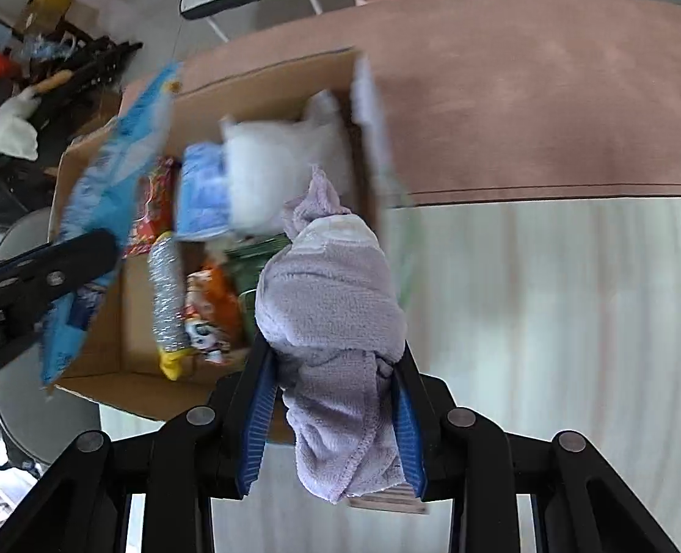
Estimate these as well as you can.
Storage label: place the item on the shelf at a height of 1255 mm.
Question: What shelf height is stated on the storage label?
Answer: 1255 mm.

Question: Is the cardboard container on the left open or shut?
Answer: The cardboard container is open.

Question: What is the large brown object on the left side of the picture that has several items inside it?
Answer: A cardboard box.

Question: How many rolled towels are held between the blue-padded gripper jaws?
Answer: There is one rolled towel between the jaws.

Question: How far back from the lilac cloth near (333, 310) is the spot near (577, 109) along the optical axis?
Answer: About 16.3 cm

